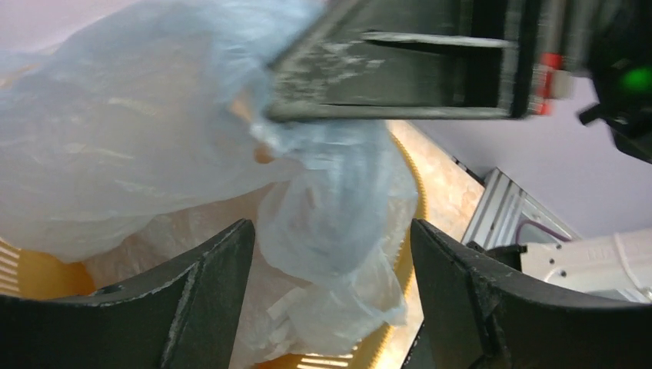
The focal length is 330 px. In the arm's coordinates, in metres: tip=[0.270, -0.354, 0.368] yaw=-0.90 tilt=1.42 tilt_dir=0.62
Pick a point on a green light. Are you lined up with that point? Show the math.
Green light: pixel (637, 80)
Where the gripper would land if it went straight down: (331, 227)
Gap right in the image ≈ 0.146 m
Gap up in the image ≈ 0.077 m
Image right, in the arm's axes = (cos(yaw), sin(yaw)) = (cos(-0.90), sin(-0.90)) = (0.622, -0.783)
Image up, in the arm's axes = (-sin(yaw), cos(yaw)) = (0.783, 0.622)
Move = gap right × image right + gap up × image up = 0.146 × (0.622, -0.783) + 0.077 × (0.783, 0.622) = (0.151, -0.066) m
New position = tip + move = (0.270, -0.354) + (0.151, -0.066) = (0.421, -0.420) m
Length of the move = √(0.151² + (-0.066)²) = 0.165 m
Lined up (within 0.02 m)? 0.165 ≥ 0.02, so no
